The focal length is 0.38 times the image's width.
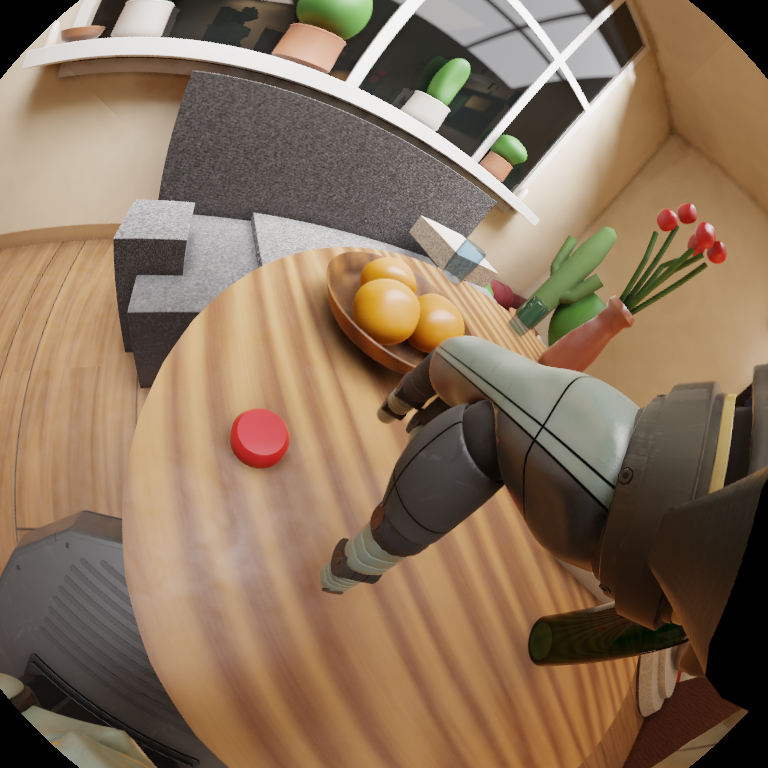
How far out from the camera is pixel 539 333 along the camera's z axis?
253.3cm

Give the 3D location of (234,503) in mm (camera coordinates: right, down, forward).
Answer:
(-121, 97, 205)

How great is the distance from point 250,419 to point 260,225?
807 mm

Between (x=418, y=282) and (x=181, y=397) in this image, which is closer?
(x=181, y=397)

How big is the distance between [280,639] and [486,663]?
225 mm

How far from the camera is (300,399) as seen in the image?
30.1 centimetres

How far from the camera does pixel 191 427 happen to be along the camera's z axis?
0.721 ft

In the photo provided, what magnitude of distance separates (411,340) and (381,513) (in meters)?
0.338

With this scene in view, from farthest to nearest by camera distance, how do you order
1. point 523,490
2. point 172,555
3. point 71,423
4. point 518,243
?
point 518,243 > point 71,423 > point 172,555 > point 523,490

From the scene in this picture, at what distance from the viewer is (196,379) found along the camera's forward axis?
9.72 inches

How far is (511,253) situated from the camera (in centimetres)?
201.1

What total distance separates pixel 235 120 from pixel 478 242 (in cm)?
167.6

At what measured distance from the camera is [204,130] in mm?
495

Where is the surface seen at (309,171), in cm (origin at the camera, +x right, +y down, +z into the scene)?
(-24.2, -69.0, 76.6)

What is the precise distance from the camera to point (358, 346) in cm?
36.2

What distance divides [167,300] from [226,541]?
55.8 cm

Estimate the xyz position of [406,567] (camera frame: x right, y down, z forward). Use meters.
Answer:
(0.022, 0.176, 0.246)

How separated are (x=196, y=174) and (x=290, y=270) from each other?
63.5cm

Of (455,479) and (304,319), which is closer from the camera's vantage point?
(455,479)

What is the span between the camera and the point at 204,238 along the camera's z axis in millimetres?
669

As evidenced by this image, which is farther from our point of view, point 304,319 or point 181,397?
point 304,319

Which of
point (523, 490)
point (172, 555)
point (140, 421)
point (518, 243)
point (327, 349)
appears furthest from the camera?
point (518, 243)

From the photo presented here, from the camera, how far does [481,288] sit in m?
1.271
